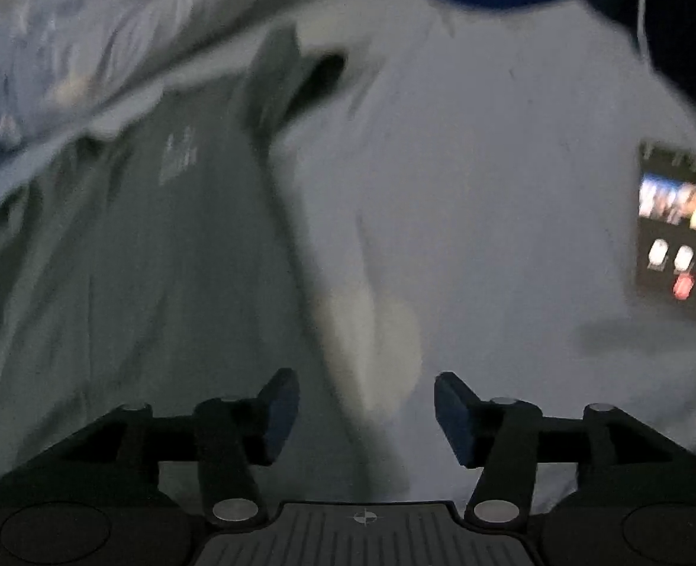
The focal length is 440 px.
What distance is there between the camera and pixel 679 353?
0.802ft

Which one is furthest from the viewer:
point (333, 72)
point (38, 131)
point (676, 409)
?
point (38, 131)

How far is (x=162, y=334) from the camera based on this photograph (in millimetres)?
377

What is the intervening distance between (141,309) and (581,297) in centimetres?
38.7

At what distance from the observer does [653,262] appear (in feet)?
0.92

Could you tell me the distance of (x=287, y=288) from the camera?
37.1 cm

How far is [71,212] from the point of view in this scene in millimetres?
538

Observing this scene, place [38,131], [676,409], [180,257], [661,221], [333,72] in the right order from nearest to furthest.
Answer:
[676,409] → [661,221] → [180,257] → [333,72] → [38,131]

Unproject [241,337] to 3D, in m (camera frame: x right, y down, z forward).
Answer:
(-0.087, 0.045, 0.355)

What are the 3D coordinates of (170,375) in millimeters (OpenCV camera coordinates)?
(-152, 79, 352)

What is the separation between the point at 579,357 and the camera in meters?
0.27

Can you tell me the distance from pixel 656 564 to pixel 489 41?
61.5cm

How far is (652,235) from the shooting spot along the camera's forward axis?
0.29 metres

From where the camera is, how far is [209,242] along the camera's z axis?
423 mm

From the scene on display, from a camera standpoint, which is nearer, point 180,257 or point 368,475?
point 368,475

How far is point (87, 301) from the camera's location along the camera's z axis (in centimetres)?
43.1

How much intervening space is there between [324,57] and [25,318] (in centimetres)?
53.2

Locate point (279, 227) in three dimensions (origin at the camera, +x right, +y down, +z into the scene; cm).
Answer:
(-6.4, -5.2, 41.2)

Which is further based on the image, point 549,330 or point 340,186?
point 340,186

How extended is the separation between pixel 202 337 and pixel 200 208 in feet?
0.52

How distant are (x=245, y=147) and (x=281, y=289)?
8.21 inches

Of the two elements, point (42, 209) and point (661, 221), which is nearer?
point (661, 221)

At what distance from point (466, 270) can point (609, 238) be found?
12.2 cm
